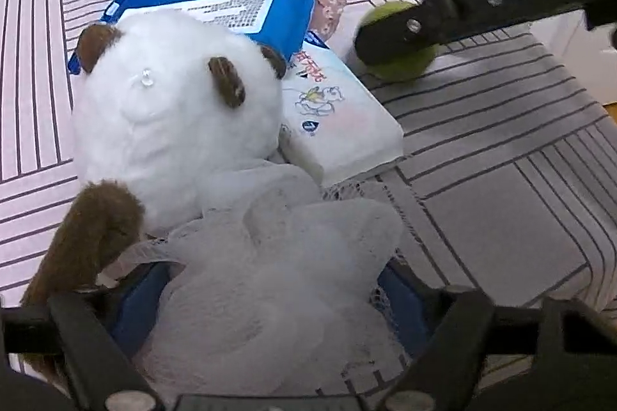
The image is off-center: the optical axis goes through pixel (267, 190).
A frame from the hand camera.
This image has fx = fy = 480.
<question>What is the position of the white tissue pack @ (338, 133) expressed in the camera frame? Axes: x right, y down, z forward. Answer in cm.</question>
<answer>(2.8, -0.8, 18.4)</answer>
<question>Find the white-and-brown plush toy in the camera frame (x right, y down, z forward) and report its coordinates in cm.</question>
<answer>(-2.6, -1.7, 13.3)</answer>
